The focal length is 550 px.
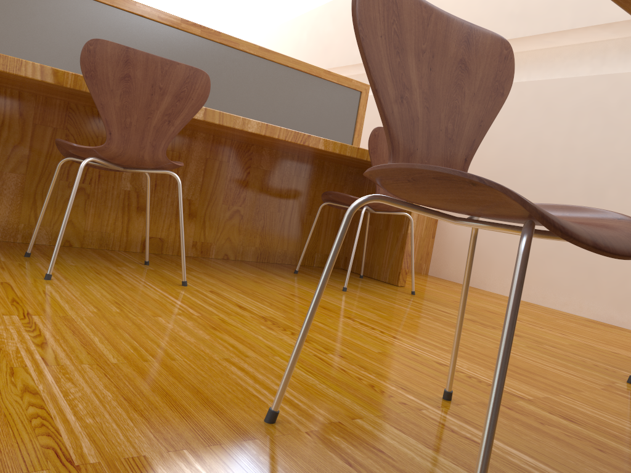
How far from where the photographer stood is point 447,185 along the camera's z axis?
0.64 metres

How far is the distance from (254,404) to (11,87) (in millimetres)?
1620

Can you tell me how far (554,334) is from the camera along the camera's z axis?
2.05 metres

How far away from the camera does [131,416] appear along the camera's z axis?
0.76 metres

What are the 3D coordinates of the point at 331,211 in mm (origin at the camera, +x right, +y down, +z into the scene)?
(87, -134, 2926)

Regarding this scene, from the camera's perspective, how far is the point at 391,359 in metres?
1.29

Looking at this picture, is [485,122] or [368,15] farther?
[485,122]

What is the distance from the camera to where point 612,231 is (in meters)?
0.70

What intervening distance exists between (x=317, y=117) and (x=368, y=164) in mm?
446

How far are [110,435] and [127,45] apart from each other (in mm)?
1925

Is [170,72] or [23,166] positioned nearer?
[170,72]

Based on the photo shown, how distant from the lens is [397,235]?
8.85ft

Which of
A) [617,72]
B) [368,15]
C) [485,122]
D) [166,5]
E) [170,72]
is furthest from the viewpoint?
[166,5]

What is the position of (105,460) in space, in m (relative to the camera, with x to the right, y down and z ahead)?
(-0.24, 0.26, 0.63)

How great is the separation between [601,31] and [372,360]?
2502mm

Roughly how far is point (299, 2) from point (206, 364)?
194 inches

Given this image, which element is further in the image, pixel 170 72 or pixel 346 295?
pixel 346 295

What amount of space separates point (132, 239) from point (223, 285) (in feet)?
2.10

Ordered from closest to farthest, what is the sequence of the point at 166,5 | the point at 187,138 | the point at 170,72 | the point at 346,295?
the point at 170,72, the point at 346,295, the point at 187,138, the point at 166,5

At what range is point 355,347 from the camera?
4.42ft

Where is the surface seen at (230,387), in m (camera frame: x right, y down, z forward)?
(-0.14, 0.26, 0.93)

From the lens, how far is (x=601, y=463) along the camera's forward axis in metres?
0.88

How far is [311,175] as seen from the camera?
2813 millimetres
